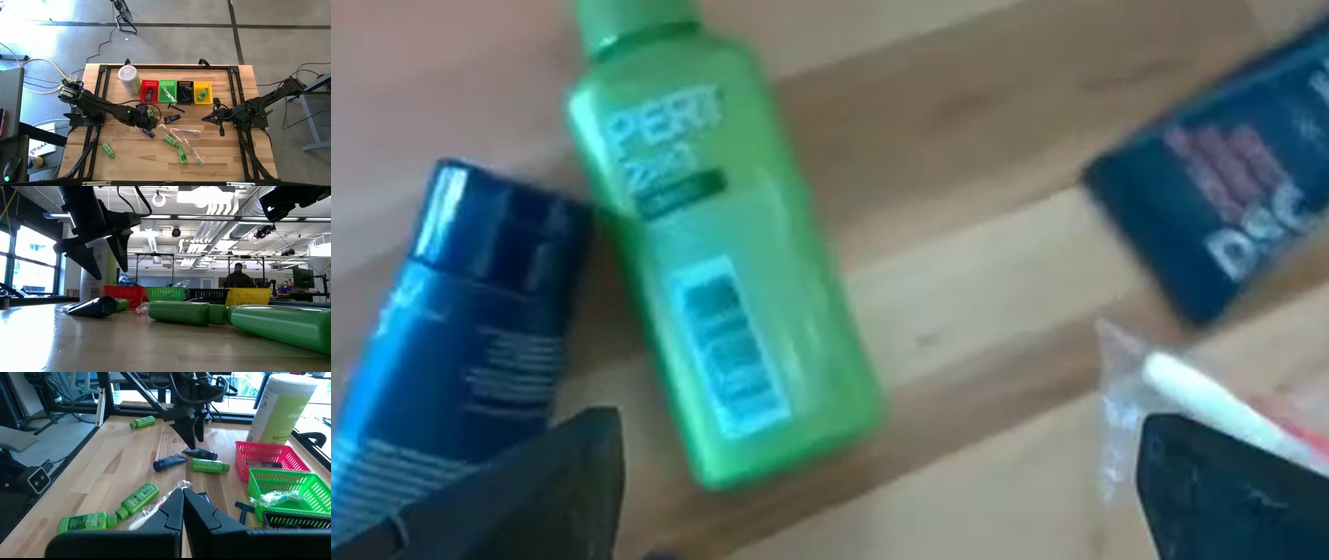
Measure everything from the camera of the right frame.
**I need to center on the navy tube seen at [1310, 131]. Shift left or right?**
Right.

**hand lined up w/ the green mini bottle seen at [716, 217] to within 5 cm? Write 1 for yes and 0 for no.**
1

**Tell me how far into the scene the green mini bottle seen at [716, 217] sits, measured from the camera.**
15.2 cm.

